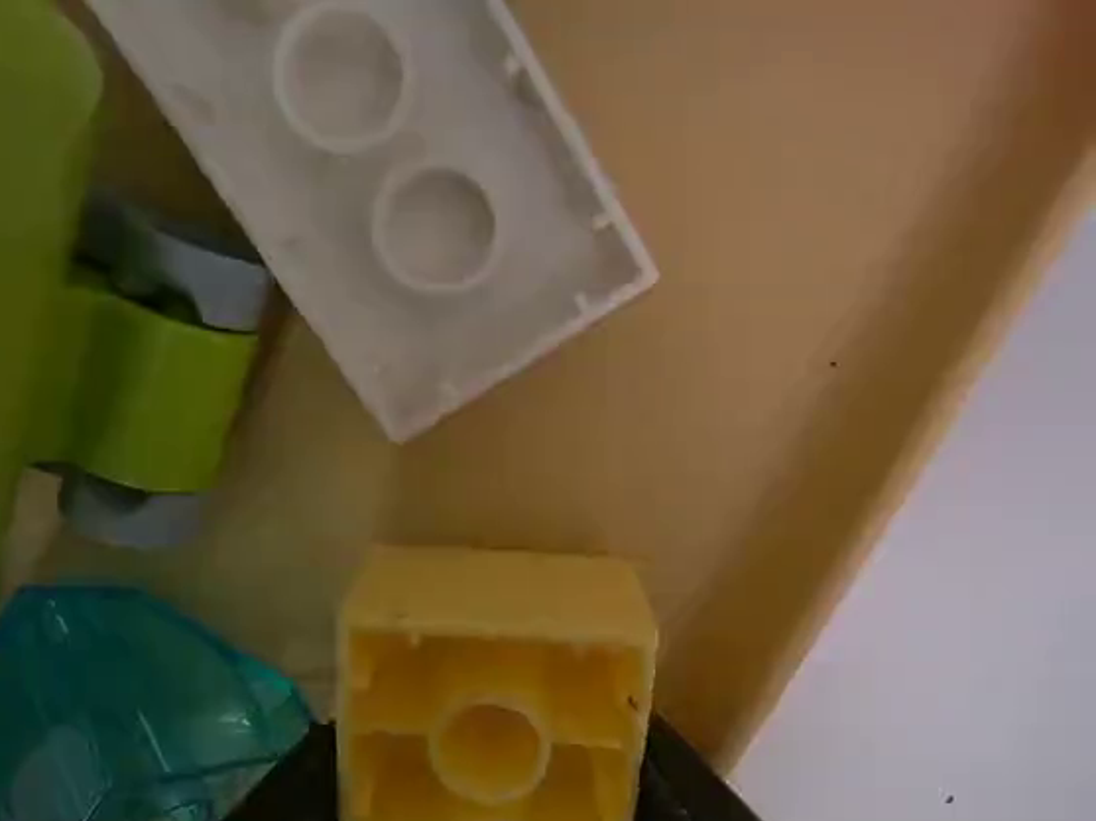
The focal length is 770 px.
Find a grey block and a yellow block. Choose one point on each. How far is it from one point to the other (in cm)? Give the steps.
Grey block: pixel (368, 188), depth: about 7.5 cm
Yellow block: pixel (498, 690), depth: about 7.6 cm
Difference in the image plane: about 5.1 cm
Depth difference = 7.6 - 7.5 = 0.1 cm
Distance = sqrt(difference in the image plane^2 + depth difference^2) = sqrt(5.1^2 + 0.1^2) = 5.1 cm
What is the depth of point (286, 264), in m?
0.077
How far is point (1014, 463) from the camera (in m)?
0.096
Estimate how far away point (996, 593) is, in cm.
10.1
